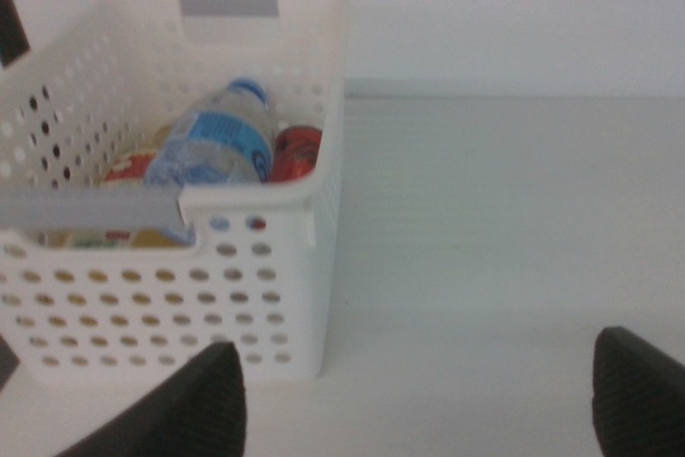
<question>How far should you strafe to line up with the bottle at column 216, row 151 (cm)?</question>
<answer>11 cm left, more or less.</answer>
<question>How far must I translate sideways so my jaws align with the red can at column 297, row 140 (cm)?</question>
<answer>For the red can at column 297, row 140: 9 cm left.</answer>
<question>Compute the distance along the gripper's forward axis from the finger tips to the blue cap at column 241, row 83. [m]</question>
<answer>0.38 m more.</answer>
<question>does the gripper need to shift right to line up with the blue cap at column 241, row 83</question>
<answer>No</answer>
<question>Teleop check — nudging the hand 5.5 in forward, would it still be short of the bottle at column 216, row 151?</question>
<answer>Yes</answer>
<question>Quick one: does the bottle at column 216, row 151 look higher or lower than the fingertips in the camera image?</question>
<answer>The bottle at column 216, row 151 is higher in the camera image.</answer>
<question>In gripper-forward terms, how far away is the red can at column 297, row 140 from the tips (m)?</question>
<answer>About 0.34 m.</answer>
